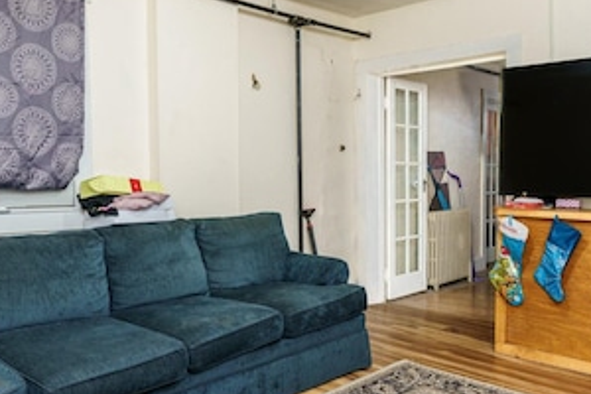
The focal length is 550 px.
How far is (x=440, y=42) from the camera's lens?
14.3 ft

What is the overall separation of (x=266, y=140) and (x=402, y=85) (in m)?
1.56

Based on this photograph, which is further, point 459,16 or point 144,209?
point 459,16

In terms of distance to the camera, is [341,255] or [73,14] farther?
[341,255]

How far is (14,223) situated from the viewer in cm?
290

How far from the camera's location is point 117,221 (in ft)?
10.1

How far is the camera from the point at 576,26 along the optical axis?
3717mm

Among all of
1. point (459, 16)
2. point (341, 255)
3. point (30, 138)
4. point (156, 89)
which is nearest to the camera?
point (30, 138)

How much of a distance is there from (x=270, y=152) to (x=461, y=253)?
2723 mm

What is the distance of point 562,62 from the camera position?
11.6 ft

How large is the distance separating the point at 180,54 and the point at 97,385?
87.7 inches

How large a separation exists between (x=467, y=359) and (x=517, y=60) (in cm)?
209

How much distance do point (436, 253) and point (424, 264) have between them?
0.19 meters

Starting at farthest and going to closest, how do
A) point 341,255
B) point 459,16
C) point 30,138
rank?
point 341,255, point 459,16, point 30,138

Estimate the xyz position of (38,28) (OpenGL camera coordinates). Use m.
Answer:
(-1.40, 0.92, -2.90)

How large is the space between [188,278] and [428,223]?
3.11m

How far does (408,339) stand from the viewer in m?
3.92

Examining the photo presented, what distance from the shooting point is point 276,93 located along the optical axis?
14.4 ft

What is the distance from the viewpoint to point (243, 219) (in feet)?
11.6

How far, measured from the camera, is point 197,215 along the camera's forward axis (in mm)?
3703

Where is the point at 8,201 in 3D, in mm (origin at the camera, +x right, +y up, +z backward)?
(-1559, -27, -2890)

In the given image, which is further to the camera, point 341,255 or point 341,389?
point 341,255

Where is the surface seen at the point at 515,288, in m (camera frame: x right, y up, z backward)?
(1.39, -0.58, -3.55)
